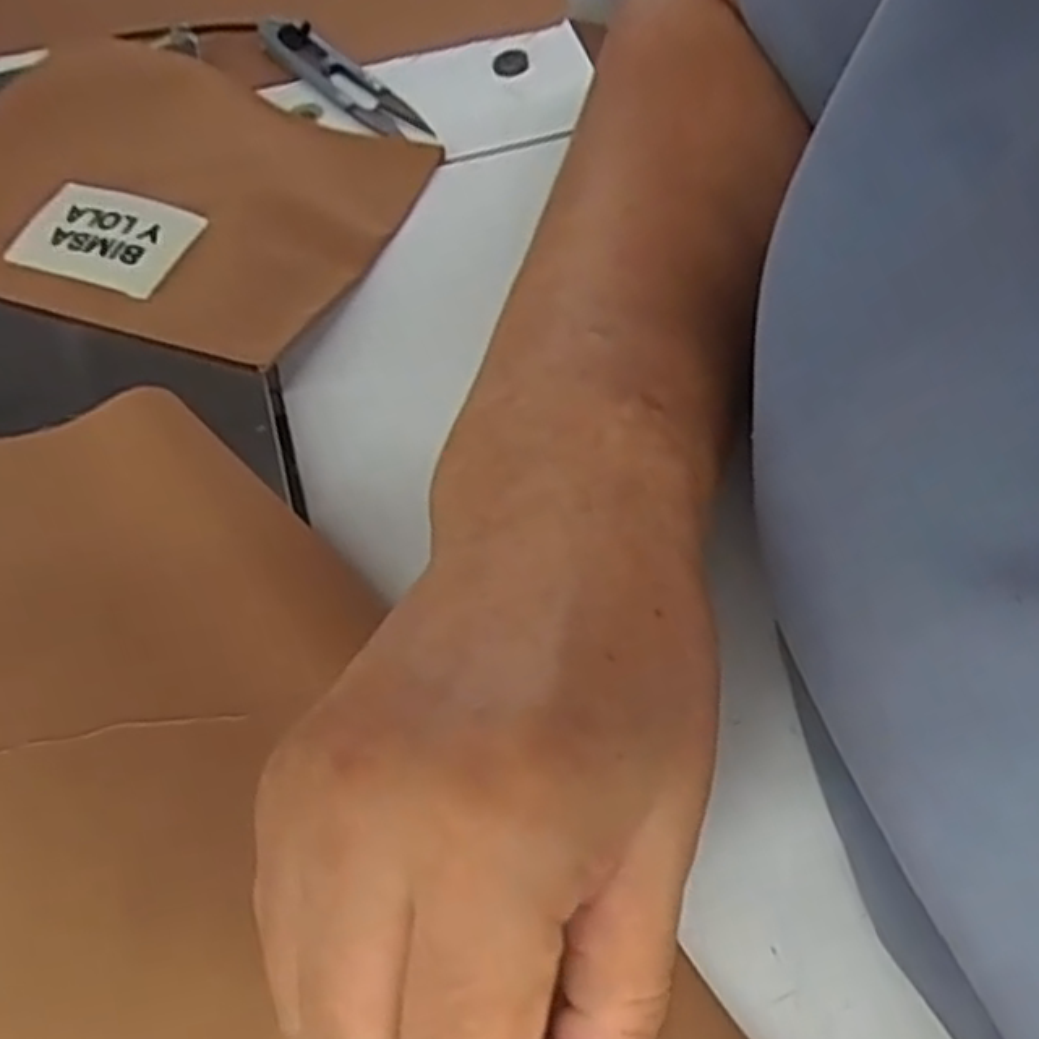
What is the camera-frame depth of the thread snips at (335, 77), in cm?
43.2
